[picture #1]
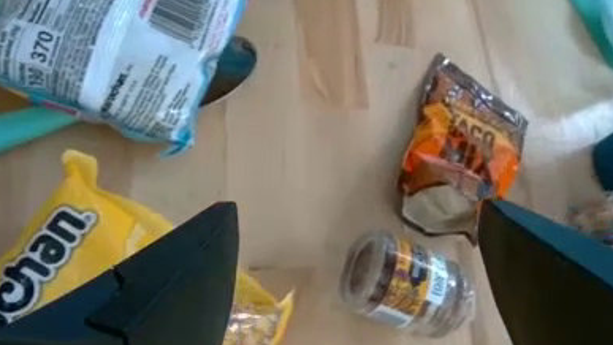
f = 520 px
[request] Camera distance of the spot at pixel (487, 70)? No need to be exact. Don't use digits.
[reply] thirty-five centimetres
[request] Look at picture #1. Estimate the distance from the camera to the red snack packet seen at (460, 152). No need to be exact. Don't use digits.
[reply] twenty-nine centimetres
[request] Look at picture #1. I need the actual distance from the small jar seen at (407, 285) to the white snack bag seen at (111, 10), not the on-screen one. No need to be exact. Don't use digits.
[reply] eighteen centimetres
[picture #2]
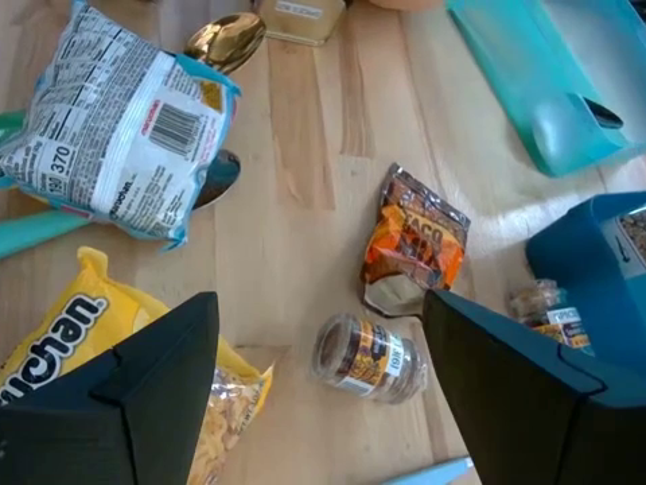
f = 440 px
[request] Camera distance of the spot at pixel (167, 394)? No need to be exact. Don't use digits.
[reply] seven centimetres
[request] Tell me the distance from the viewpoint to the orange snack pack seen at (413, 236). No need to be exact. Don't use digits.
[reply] thirty-one centimetres
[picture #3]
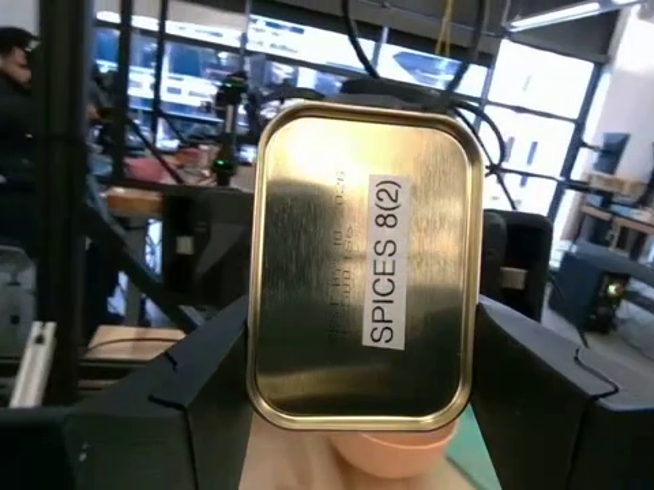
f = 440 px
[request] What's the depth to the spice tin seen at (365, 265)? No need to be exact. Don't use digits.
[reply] nine centimetres
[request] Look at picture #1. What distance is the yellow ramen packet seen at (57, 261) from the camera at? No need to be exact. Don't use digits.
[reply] nineteen centimetres
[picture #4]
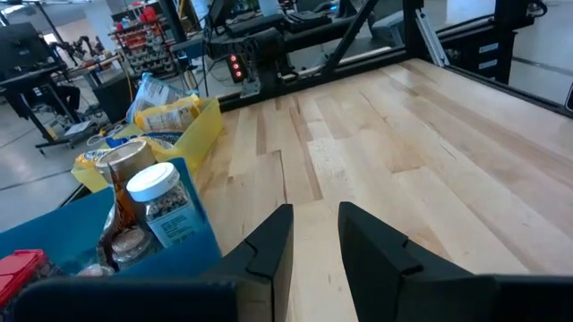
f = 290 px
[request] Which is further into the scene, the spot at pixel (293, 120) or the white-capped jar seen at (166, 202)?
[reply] the spot at pixel (293, 120)
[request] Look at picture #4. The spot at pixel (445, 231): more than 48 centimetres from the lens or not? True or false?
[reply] false
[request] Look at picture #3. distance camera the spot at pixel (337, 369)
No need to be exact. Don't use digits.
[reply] nine centimetres
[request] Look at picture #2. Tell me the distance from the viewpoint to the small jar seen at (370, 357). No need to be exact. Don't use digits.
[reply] twenty-four centimetres
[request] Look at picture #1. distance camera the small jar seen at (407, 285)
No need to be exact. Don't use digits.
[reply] twenty-four centimetres
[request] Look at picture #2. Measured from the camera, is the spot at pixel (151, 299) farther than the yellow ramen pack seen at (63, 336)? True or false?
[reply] true
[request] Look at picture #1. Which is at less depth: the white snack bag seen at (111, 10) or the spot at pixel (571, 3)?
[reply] the white snack bag seen at (111, 10)
